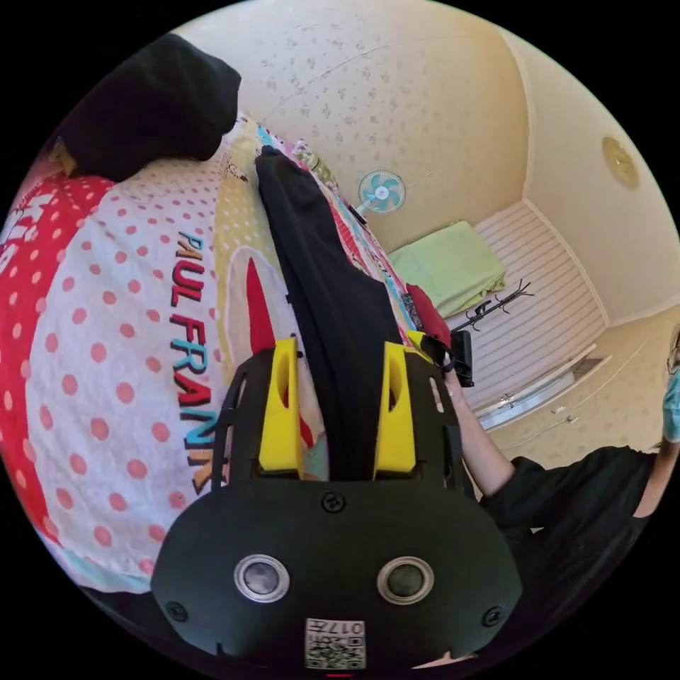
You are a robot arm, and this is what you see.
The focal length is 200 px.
**Question:** Which one is more in the foreground, pixel 190,413 or pixel 317,171?
**Answer:** pixel 190,413

**Question:** Which one is more in the foreground, pixel 258,296 or pixel 267,273?
**Answer:** pixel 258,296

**Question:** Which one is more in the foreground, pixel 217,194 or pixel 407,317?
**Answer:** pixel 217,194

**Question:** In this picture, how far from the camera is pixel 198,294? No need to be exact.
**Answer:** around 10 cm

**Question:** Between pixel 217,194 and pixel 198,294, what's the distance? No need to be exact.
**Answer:** around 16 cm

